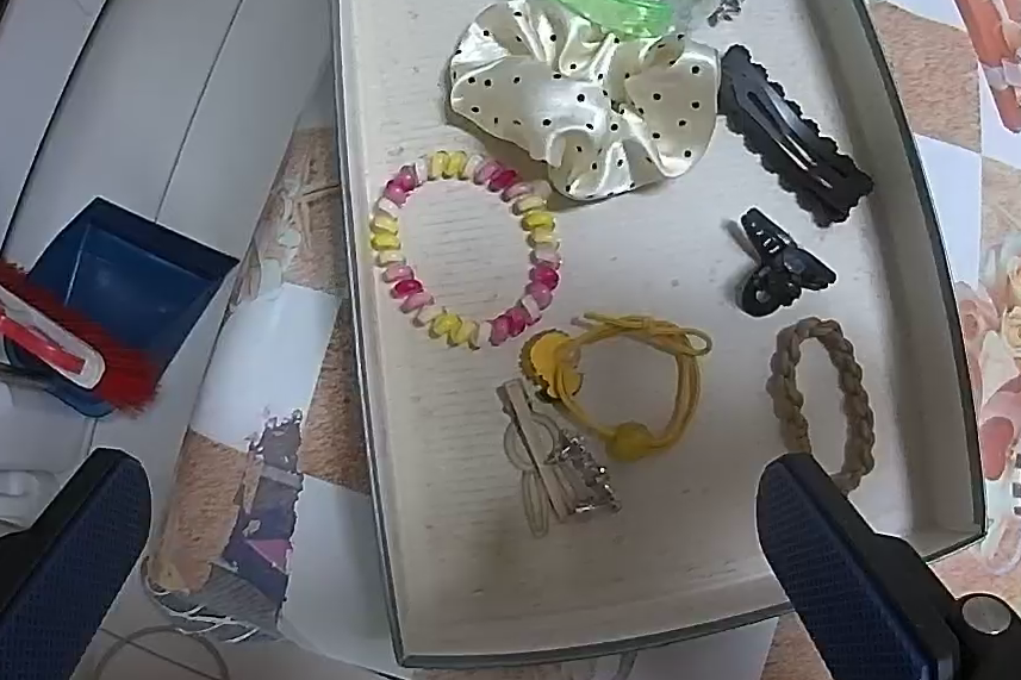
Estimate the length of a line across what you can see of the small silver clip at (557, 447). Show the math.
Actual size ≈ 2.7 cm
Opposite edges: (511, 463), (584, 439)
Size in pixels = sqrt((584 - 511)^2 + (463 - 439)^2) = 77 px
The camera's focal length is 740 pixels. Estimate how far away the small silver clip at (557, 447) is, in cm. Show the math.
Distance from the camera = focal length * actual size / size in pixels = 740 * 2.7 / 77 = 25.9 cm
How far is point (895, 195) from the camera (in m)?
0.25
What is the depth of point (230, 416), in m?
0.26
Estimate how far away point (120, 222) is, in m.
0.88
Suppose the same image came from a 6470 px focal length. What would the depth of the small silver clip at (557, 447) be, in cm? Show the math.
Distance from the camera = focal length * actual size / size in pixels = 6470 * 2.7 / 77 = 226.9 cm
